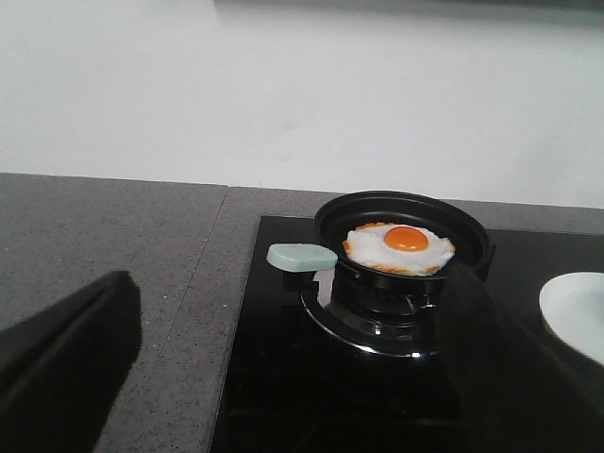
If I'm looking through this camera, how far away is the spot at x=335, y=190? Roughly 737 millimetres.
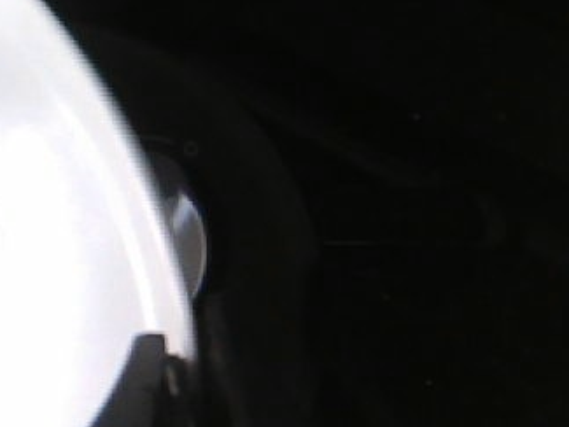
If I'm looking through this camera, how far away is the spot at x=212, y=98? Roughly 183 millimetres.
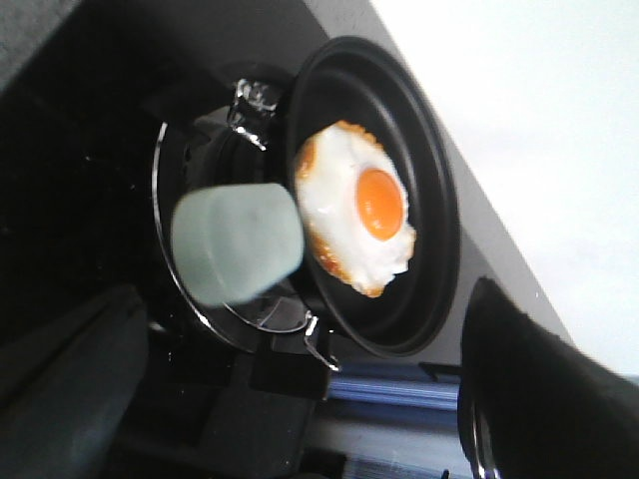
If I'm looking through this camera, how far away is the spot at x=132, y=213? Roughly 229 millimetres.
